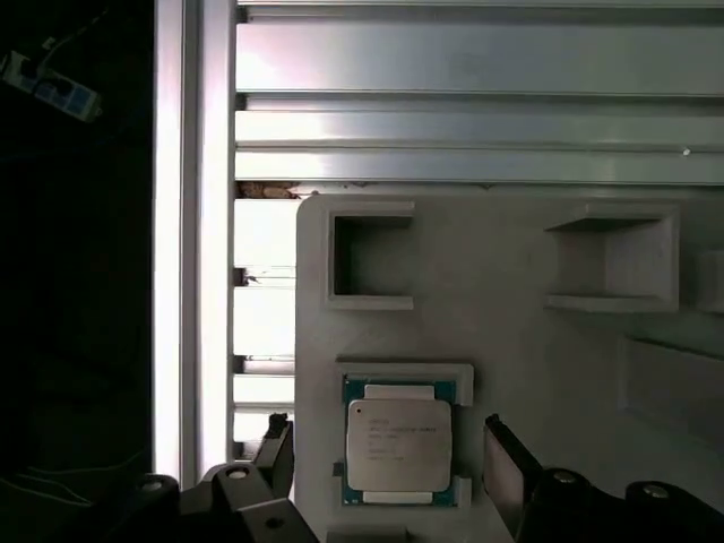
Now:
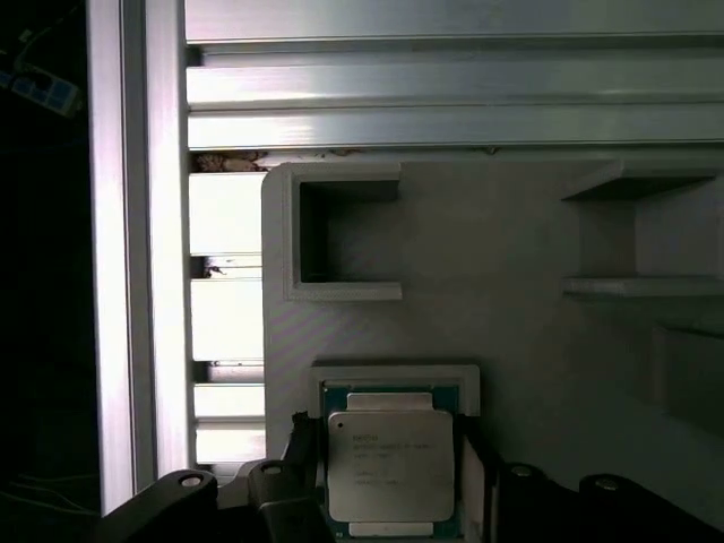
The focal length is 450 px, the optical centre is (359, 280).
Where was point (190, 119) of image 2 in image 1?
[237, 153]
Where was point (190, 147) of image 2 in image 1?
[237, 177]
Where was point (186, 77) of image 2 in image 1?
[234, 119]
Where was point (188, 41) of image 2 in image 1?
[237, 89]
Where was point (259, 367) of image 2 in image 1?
[288, 361]
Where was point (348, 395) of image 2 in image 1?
[366, 386]
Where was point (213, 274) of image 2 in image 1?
[250, 282]
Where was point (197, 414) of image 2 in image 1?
[235, 400]
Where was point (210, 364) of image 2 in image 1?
[246, 358]
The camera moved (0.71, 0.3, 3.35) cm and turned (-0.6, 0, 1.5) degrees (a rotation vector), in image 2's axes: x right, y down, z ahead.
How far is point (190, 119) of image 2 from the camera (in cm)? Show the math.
Same point in image 1: (237, 153)
Lens distortion: small
Corrected for the turn = (237, 153) rotated by (0.6, 0, -1.5) degrees = (233, 151)
Disparity in x = 233 - 190 = 43 px
Pixels from centre = 233 - 359 = -126 px
Depth = (focal length · move right - pixels from centre · move ahead) / disparity = (450 · 0.71 - (-126) · 3.35) / 43 = (319.5 - (-422.1)) / 43 = 741.6 / 43 = 17.2 cm
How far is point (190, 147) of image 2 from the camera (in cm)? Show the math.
Same point in image 1: (237, 177)
Lens distortion: small
Corrected for the turn = (237, 177) rotated by (0.6, 0, -1.5) degrees = (234, 175)
Disparity in x = 234 - 190 = 44 px
Pixels from centre = 234 - 359 = -125 px
Depth = (focal length · move right - pixels from centre · move ahead) / disparity = (450 · 0.71 - (-125) · 3.35) / 44 = (319.5 - (-418.75)) / 44 = 738.25 / 44 = 16.8 cm
